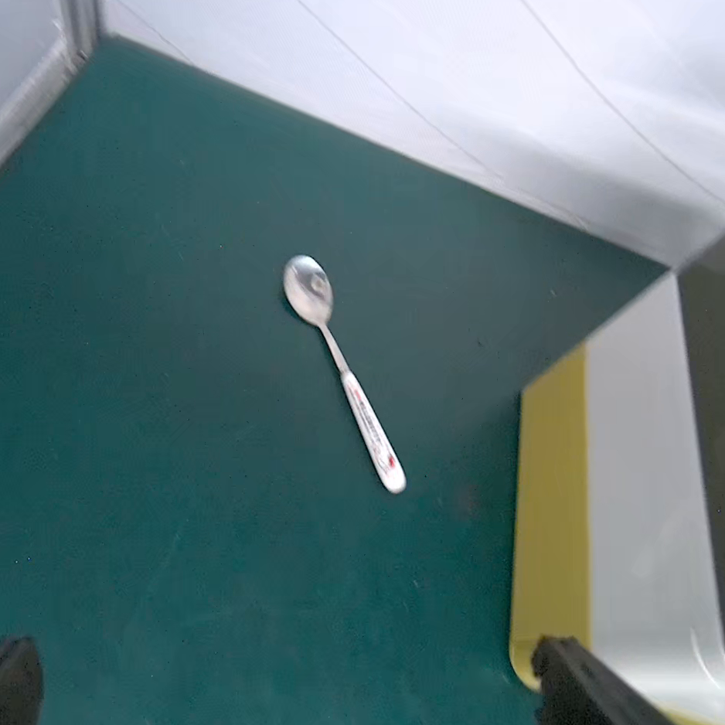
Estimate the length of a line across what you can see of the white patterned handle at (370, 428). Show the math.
Actual size ≈ 8.5 cm
Opposite edges: (345, 371), (399, 491)
Apparent size = √((399 − 345)² + (491 − 371)²) = 132 px
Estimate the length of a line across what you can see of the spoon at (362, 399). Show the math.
Actual size ≈ 17.5 cm
Opposite edges: (292, 258), (405, 484)
Apparent size = √((405 − 292)² + (484 − 258)²) = 253 px
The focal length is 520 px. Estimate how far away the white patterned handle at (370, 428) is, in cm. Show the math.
Distance = focal length × actual size / apparent size = 520 × 8.5 / 132 = 33.5 cm
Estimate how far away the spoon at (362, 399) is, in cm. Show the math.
Distance = focal length × actual size / apparent size = 520 × 17.5 / 253 = 36.0 cm
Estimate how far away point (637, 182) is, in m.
0.47
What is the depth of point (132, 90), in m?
0.47
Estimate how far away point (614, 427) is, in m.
0.28
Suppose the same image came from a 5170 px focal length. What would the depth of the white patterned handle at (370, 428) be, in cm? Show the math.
Distance = focal length × actual size / apparent size = 5170 × 8.5 / 132 = 332.9 cm
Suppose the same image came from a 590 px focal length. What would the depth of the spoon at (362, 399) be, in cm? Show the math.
Distance = focal length × actual size / apparent size = 590 × 17.5 / 253 = 40.8 cm
